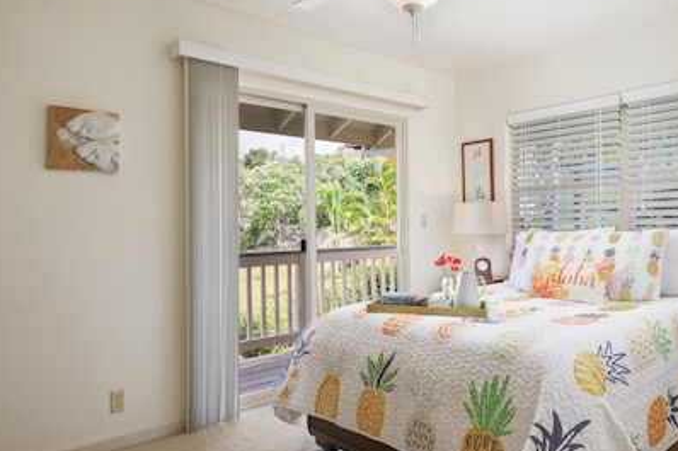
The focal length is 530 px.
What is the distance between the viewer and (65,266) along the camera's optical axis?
2.68 m

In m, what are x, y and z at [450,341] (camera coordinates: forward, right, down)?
(1.96, 0.42, 0.44)

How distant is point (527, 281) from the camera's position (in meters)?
3.21

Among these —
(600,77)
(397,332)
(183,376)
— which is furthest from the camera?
(600,77)

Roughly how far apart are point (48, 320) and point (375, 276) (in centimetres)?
259

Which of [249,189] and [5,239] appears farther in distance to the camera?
[249,189]

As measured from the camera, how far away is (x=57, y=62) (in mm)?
2660

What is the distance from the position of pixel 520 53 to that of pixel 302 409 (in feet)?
9.93

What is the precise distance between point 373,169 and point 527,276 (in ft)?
5.05

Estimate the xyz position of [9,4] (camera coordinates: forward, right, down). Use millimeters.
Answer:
(2533, -1512, -1020)

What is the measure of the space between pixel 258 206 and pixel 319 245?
0.60 meters

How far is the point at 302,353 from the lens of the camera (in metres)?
2.56

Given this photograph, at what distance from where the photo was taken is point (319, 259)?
13.6 ft

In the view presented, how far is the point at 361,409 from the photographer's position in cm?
222

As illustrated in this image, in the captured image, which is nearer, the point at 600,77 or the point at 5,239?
the point at 5,239

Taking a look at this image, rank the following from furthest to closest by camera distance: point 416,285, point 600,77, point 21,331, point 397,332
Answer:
point 416,285 → point 600,77 → point 21,331 → point 397,332

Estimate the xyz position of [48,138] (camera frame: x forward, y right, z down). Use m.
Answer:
(2.62, -1.39, -0.42)

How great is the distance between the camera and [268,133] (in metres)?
3.64

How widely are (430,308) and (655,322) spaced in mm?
956

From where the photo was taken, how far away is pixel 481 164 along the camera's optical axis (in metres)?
4.40

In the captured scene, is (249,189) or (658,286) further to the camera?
(249,189)

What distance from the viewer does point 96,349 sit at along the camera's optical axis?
9.05 feet

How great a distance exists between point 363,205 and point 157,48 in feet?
6.20
